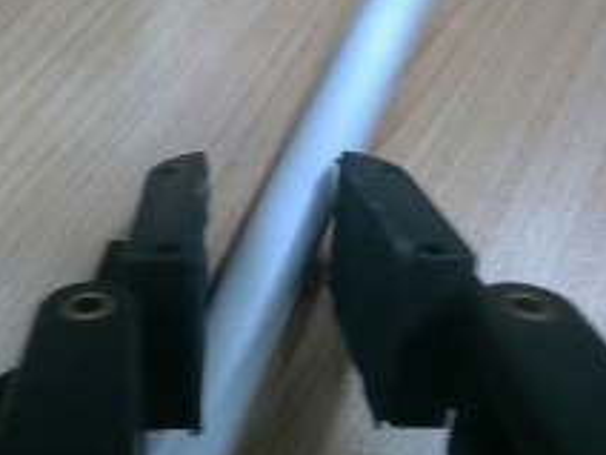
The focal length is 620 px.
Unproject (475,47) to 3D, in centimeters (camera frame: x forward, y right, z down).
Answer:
(13.9, 3.7, -3.9)

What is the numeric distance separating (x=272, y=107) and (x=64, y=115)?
0.139ft

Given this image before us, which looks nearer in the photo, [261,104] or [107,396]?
[107,396]

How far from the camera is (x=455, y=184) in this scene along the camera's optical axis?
0.408 ft

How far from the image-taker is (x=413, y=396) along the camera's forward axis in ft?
0.264

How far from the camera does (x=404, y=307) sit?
7.5cm

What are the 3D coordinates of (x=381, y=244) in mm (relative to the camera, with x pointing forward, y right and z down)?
(79, 9, 2)

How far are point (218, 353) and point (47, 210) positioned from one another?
0.046 metres

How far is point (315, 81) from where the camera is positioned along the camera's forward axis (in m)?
0.129

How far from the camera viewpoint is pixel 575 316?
7.2 centimetres

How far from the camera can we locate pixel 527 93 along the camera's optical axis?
13.6 cm

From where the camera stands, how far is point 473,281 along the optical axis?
7.5cm

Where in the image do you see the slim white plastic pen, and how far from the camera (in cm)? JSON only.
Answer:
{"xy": [333, 133], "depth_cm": 10.3}

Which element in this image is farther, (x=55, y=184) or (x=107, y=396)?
(x=55, y=184)

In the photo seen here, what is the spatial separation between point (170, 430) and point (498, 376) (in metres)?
0.040

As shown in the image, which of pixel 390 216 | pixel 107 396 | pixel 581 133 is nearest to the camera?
pixel 107 396

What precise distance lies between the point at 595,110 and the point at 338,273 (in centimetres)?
7.4

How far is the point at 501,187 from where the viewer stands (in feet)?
0.412
